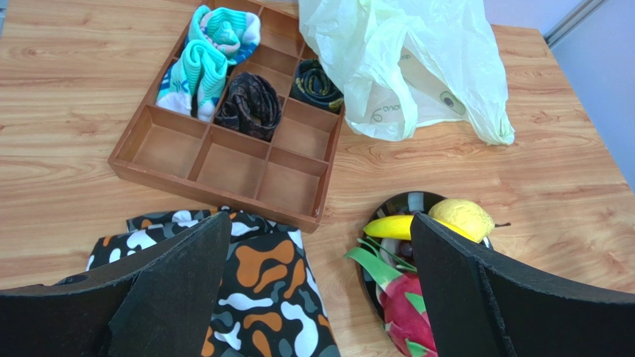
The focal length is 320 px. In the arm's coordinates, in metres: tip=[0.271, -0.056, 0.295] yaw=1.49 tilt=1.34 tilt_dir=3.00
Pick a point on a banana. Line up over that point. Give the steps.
Banana: pixel (389, 226)
Where the gripper would land: (266, 289)
Gap right in the image: about 0.150 m
Gap up in the image: about 0.084 m
Image right, in the arm's axes = (cos(yaw), sin(yaw)) = (cos(1.49), sin(1.49)) = (0.081, 0.997)
Image up, in the arm's axes = (-sin(yaw), cos(yaw)) = (-0.997, 0.081)
Move = gap right * image right + gap up * image up = 0.150 * (0.081, 0.997) + 0.084 * (-0.997, 0.081) = (-0.072, 0.156) m
Goal = tip + move = (0.271, -0.056) + (-0.072, 0.156) = (0.199, 0.100) m
Distance to move = sqrt((-0.072)^2 + 0.156^2) = 0.172 m
Already lined up (within 0.02 m)? 0.172 >= 0.02, so no
